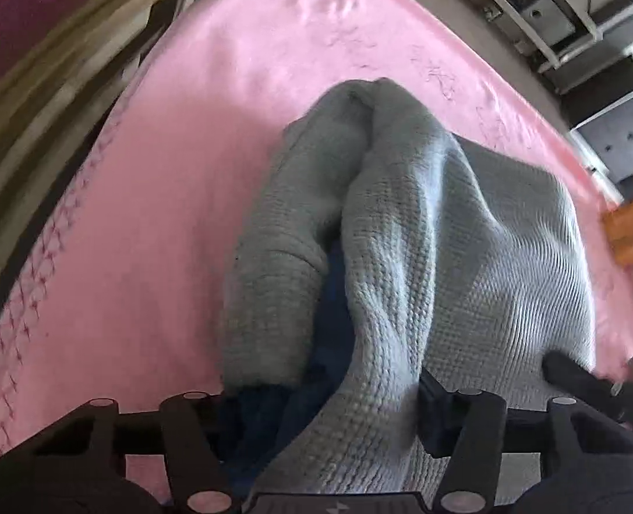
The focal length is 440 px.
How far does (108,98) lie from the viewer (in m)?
0.183

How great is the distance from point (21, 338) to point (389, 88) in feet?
0.561

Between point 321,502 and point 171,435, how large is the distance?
0.036 m

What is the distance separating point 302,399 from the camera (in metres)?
0.110

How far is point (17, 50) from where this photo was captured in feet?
0.413

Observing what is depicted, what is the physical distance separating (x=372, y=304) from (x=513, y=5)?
2401 mm

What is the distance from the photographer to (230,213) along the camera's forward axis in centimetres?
18.9

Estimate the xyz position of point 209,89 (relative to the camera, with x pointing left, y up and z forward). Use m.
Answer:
(0.056, 0.087, 0.210)

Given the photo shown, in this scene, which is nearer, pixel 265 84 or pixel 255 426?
pixel 255 426

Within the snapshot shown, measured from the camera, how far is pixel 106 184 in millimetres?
159

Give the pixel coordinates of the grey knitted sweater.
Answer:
(428,235)

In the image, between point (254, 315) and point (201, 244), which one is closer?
point (254, 315)

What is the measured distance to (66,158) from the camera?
0.527 feet

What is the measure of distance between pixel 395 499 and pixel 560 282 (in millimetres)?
156

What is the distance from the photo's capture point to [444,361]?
144 mm

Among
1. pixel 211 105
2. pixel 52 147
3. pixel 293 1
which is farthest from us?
pixel 293 1

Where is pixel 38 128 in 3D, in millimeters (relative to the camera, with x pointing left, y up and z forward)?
(116, 54, 148)

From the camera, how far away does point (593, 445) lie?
0.072 meters
